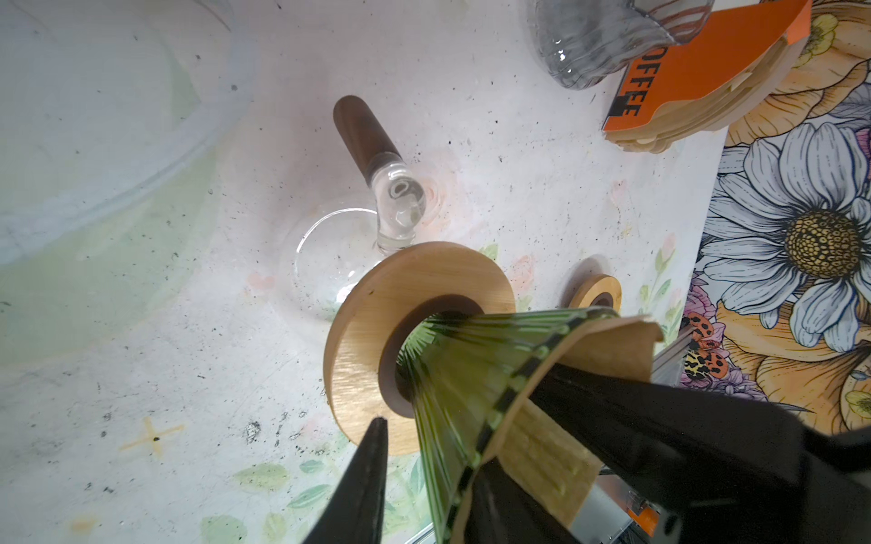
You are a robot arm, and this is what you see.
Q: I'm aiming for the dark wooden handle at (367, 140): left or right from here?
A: left
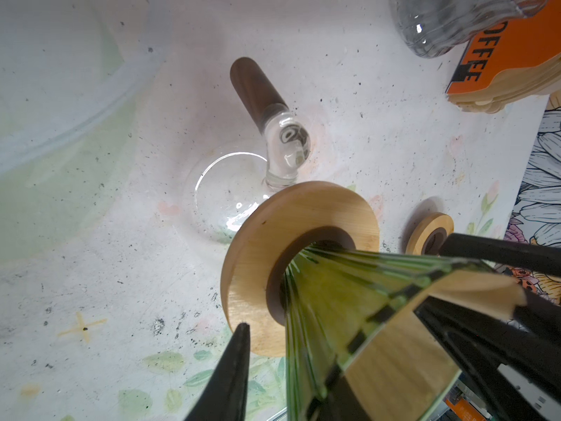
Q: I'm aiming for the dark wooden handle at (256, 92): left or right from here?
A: left
